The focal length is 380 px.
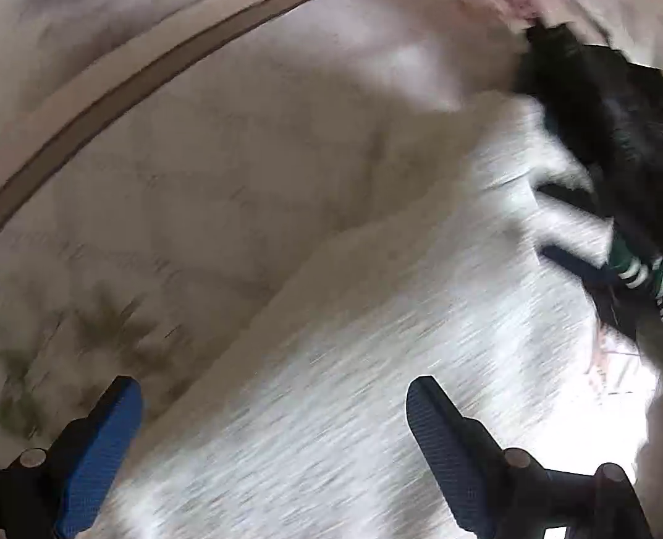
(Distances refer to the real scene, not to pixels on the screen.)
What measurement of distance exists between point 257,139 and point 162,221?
0.283 ft

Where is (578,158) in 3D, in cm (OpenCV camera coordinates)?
(27.5, -11.8, 34.1)

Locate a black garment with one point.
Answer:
(627,120)

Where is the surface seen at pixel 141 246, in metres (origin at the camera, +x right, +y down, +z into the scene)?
(-0.111, -0.014, 0.204)

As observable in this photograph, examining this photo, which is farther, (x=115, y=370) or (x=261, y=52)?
(x=261, y=52)

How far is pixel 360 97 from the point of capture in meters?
0.29

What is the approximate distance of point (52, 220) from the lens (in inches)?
7.23

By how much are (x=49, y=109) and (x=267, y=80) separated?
16.1 cm

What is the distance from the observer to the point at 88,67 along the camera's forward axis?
206mm

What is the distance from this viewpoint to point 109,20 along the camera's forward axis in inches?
8.60

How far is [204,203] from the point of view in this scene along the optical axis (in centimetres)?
22.5

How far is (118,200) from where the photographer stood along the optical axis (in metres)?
0.20

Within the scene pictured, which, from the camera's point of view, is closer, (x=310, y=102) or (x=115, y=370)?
(x=115, y=370)

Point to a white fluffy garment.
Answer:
(331, 411)

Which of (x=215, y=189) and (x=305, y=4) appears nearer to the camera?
(x=215, y=189)

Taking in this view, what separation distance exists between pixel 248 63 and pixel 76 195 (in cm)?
15.9

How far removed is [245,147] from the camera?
0.795 feet

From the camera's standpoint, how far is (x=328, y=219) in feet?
0.84

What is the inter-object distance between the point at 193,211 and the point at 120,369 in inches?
4.13
